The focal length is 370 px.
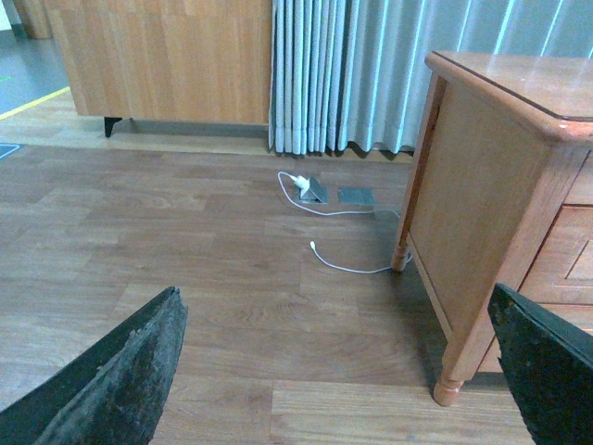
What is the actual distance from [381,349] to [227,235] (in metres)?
0.543

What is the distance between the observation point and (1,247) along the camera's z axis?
994mm

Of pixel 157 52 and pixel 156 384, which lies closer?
pixel 156 384

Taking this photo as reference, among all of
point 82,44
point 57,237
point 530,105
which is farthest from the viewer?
point 82,44

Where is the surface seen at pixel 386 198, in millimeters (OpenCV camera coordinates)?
(322, -104, 1319)

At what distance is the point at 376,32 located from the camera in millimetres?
1352

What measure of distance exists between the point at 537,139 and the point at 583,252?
0.582 feet

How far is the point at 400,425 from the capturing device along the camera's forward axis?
2.059 ft

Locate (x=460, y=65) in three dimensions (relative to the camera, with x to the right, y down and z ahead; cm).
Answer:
(25.9, -25.5, 57.6)

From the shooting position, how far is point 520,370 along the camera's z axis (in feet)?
0.285

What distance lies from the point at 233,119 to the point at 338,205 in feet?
2.224

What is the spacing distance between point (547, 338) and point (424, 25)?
1.570 meters

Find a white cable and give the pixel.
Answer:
(349,270)

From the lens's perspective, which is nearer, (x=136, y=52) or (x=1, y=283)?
(x=1, y=283)

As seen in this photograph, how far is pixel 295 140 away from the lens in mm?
1539

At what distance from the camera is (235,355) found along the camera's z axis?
73.9cm

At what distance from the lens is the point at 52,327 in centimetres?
78.2

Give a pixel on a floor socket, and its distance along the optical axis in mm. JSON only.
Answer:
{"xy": [315, 190], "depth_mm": 1305}

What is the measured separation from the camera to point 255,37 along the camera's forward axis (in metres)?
1.412
